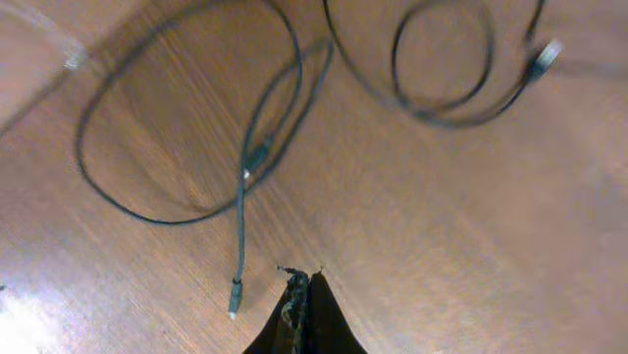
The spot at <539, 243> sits 0.280 metres from the camera.
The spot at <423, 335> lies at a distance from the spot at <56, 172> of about 0.353 metres.
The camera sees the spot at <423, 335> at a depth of 0.278 metres.
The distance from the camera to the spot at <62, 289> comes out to 0.276 metres.
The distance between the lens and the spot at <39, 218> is 0.276 metres.
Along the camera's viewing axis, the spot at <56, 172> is 0.277 metres out.
